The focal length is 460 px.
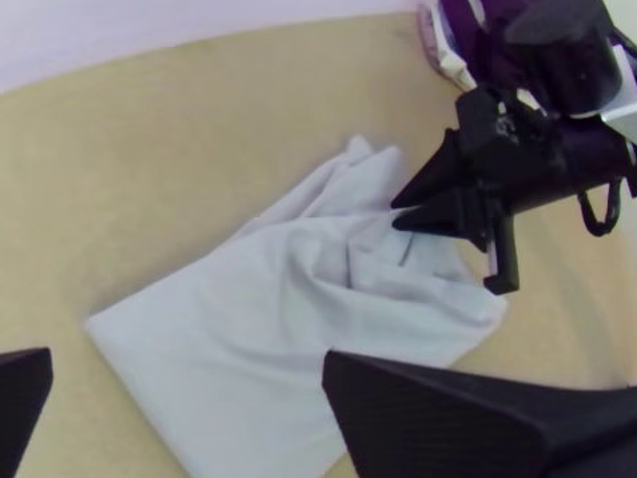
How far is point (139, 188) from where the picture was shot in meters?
0.35

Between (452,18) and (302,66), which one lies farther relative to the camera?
(452,18)

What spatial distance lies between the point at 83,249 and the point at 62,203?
0.04 meters

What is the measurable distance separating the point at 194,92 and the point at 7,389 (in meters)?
0.39

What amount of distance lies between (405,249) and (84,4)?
40.5cm

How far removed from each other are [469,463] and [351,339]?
12.43 inches

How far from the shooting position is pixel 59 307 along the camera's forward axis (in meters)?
0.29

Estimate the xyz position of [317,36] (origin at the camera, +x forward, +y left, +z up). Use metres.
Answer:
(0.523, -0.010, 0.242)

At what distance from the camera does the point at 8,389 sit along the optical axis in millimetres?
71

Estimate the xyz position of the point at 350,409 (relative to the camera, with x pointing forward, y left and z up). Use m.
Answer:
(0.101, -0.009, -0.038)

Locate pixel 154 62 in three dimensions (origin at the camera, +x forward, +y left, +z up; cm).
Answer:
(40.9, 15.3, 17.6)

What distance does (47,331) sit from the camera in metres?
0.28

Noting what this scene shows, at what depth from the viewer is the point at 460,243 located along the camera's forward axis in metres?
0.49

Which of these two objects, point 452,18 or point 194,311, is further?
point 452,18

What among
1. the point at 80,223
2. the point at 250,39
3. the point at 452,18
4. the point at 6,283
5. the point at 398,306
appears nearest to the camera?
the point at 6,283

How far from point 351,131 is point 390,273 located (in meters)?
0.17

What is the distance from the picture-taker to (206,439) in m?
0.31

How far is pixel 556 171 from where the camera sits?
0.28 metres

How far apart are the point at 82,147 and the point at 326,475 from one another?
1.121ft

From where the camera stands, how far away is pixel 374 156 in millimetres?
431

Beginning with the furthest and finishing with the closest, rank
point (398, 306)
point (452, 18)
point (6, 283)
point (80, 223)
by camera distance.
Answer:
point (452, 18) → point (398, 306) → point (80, 223) → point (6, 283)

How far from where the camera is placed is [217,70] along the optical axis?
1.434 feet
